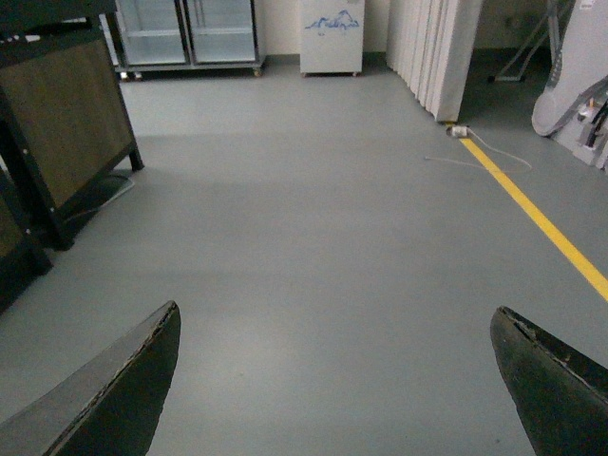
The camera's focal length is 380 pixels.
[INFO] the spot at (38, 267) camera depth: 109.7cm.
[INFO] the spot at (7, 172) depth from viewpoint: 110.1cm.
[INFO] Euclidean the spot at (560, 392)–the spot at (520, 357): 1.2cm.
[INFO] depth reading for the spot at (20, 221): 106.5cm.
